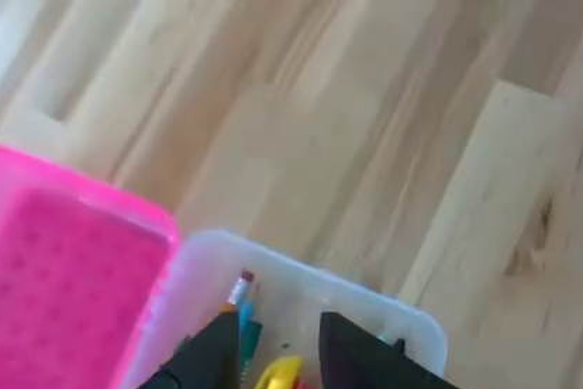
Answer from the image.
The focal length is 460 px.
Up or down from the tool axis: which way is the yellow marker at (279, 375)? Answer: Down
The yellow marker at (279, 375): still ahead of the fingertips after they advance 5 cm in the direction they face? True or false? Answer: True
